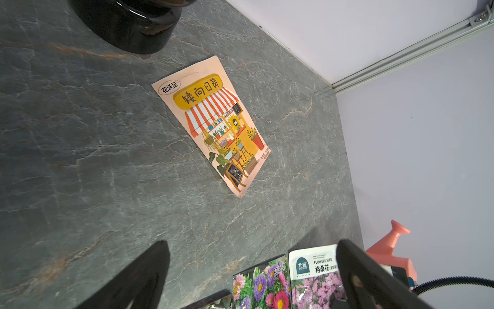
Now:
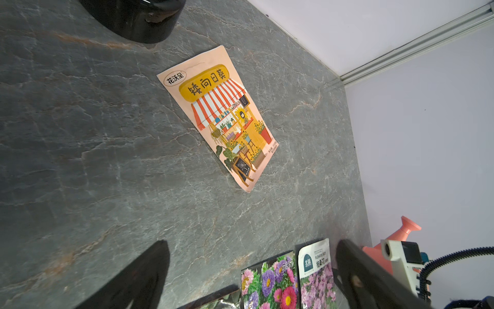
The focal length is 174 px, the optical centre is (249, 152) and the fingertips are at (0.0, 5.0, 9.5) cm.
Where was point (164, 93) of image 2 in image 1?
[158, 101]
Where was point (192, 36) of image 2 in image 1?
[186, 47]
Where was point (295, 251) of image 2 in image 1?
[287, 255]
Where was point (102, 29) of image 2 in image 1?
[99, 41]
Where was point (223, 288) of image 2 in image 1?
[215, 292]
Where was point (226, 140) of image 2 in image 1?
[219, 146]
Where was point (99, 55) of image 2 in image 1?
[95, 65]
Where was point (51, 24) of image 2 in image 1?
[49, 36]
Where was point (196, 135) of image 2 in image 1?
[189, 142]
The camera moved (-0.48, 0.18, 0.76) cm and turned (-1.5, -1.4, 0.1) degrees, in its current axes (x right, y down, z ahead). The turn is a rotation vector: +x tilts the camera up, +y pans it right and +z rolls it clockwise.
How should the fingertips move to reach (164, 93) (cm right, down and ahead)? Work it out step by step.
Match in image 1: (158, 101)
Lens distortion: small
Corrected for the turn = (158, 101) rotated by (1.5, 1.4, -0.1) degrees = (163, 97)
Disparity in y = 97 - 93 = 4 px, too small to triangulate
Estimated depth ≈ 19.2 cm
Right of the camera ≈ -9.4 cm
Down from the camera ≈ -6.1 cm
From the fingertips = (right, down, depth) - fingertips = (-9.4, -6.1, 19.2) - (0.0, 5.0, 9.5) = (-9.4, -11.1, 9.7) cm
Would closing now pinch that exact spot? no
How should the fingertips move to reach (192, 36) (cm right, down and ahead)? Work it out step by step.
Match in image 1: (186, 47)
Lens distortion: small
Corrected for the turn = (186, 47) rotated by (1.5, 1.4, -0.1) degrees = (190, 42)
Disparity in y = 42 - 36 = 6 px, too small to triangulate
Estimated depth ≈ 23.0 cm
Right of the camera ≈ -7.6 cm
Down from the camera ≈ -14.4 cm
From the fingertips = (right, down, depth) - fingertips = (-7.6, -14.4, 23.0) - (0.0, 5.0, 9.5) = (-7.6, -19.4, 13.5) cm
Would closing now pinch that exact spot? no
